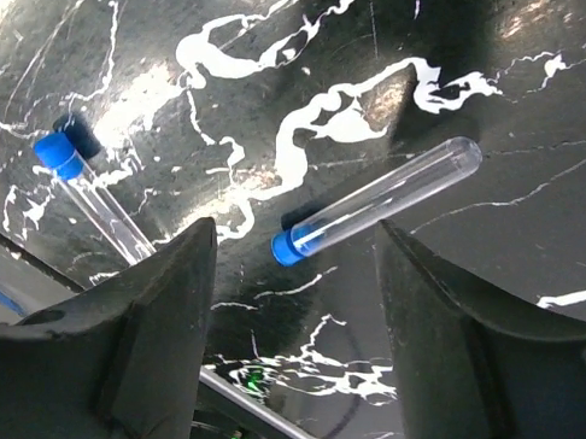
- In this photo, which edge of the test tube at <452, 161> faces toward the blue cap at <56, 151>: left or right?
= left
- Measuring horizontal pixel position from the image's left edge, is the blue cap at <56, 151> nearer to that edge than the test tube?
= yes
